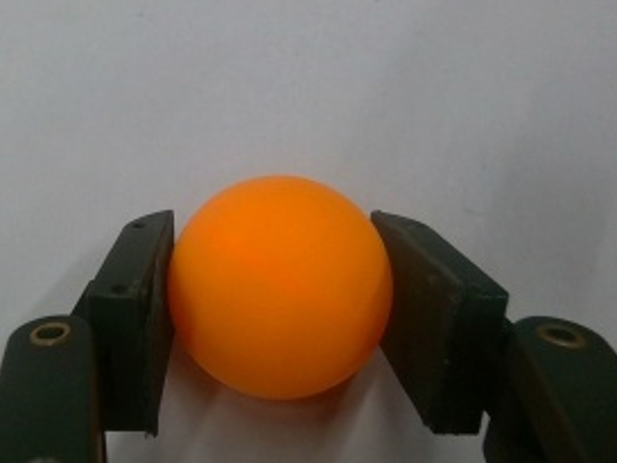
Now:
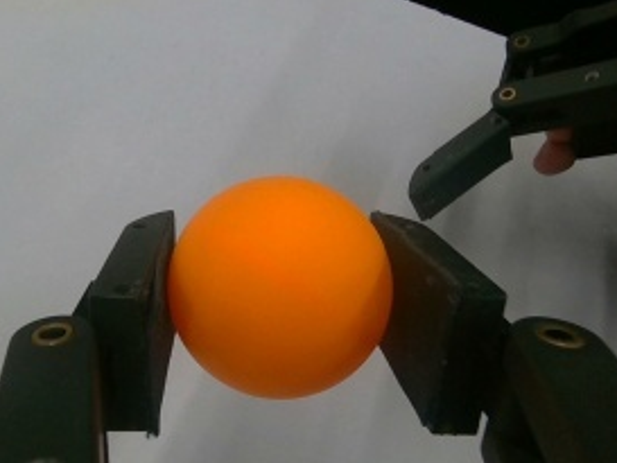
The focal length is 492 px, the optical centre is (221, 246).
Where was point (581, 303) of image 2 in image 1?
out of view
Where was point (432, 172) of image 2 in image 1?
moved
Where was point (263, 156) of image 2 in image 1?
[380, 166]
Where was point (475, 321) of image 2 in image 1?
on the gripper
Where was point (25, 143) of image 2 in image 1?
out of view
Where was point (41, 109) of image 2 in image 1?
[20, 92]
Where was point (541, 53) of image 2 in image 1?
moved
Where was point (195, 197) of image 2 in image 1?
hidden
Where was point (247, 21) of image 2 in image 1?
out of view
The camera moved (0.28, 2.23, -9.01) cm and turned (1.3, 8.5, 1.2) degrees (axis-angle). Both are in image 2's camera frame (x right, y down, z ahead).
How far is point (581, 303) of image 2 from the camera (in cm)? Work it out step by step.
In image 1: out of view, so can't triangulate
Estimated depth ~ 21.1 cm
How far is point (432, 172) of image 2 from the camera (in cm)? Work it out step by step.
In image 1: it moved, so can't triangulate
Estimated depth ~ 17.1 cm
